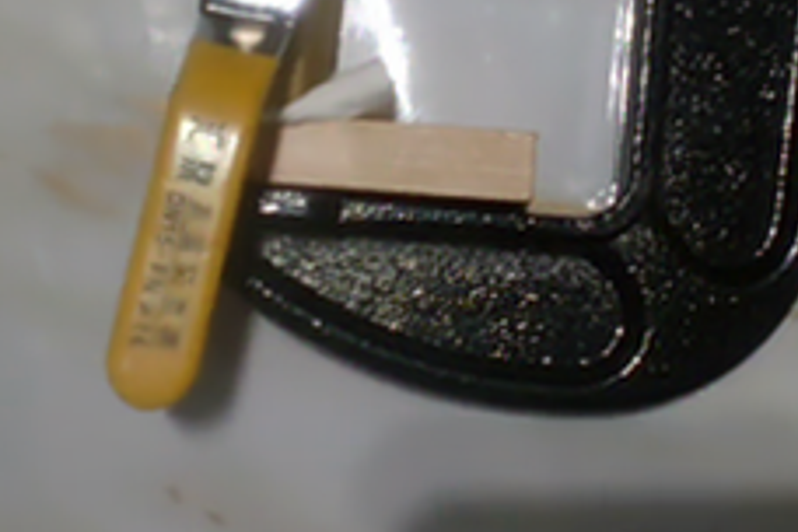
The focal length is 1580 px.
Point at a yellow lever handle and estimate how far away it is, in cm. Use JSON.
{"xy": [194, 194], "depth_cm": 28.4}
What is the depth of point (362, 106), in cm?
32.5
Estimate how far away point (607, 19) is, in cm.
35.1
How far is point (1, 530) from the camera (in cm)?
34.8
